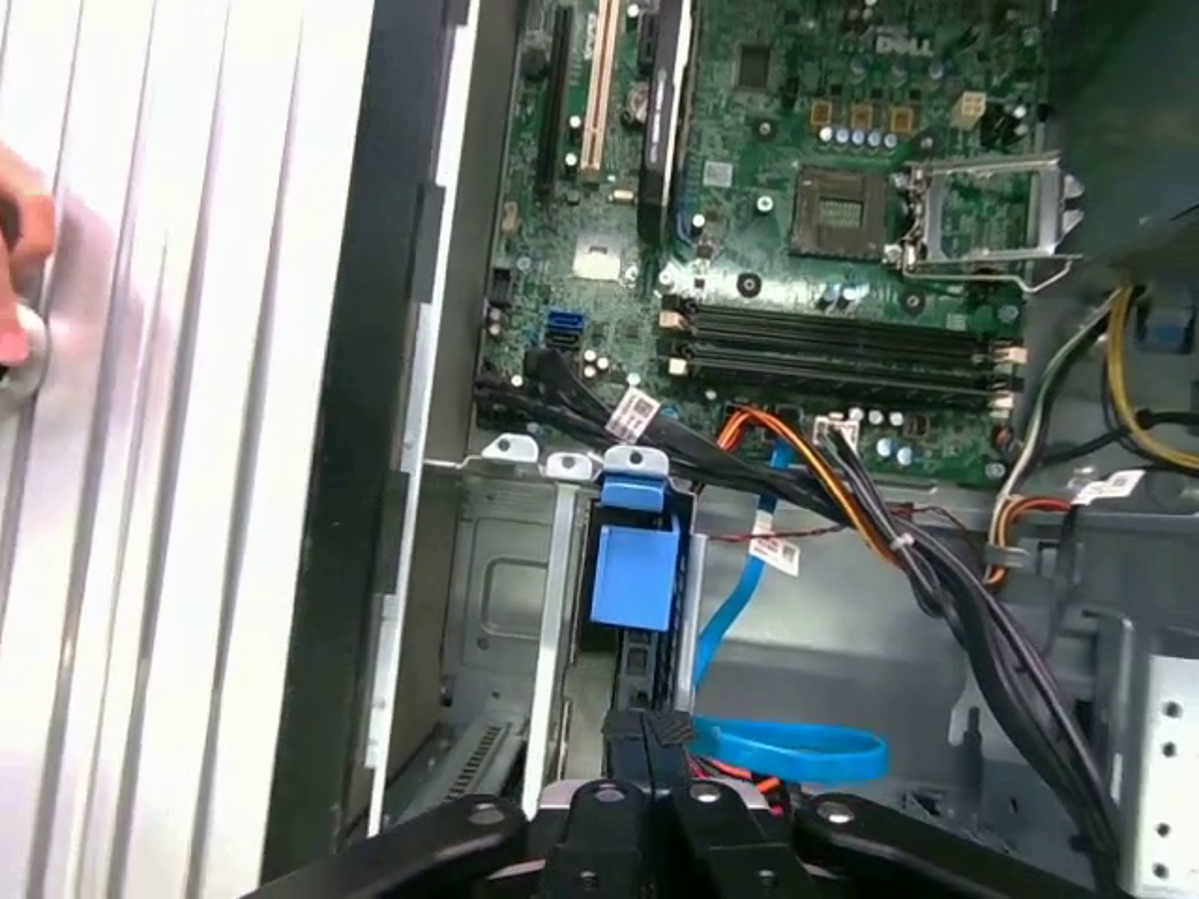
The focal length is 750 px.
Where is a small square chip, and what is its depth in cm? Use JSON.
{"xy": [838, 223], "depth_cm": 34.3}
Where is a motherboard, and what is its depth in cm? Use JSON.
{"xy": [772, 205], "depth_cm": 34.6}
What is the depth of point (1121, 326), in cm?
31.5
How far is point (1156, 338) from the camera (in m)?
0.343
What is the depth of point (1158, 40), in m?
0.274
